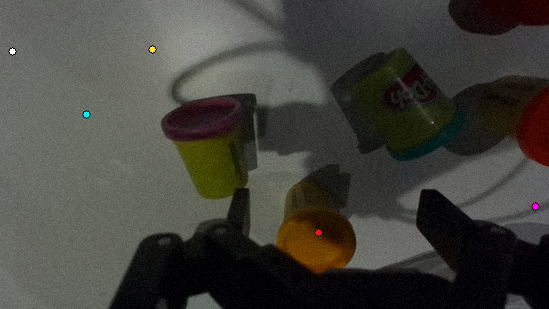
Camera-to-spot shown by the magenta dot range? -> approximately 25.2 centimetres
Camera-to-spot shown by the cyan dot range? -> approximately 22.4 centimetres
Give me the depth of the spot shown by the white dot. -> approximately 20.8 centimetres
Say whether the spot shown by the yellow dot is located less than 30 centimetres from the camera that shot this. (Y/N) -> Y
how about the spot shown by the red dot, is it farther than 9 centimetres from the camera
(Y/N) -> Y
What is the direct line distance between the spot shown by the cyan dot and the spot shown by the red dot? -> approximately 18.1 centimetres
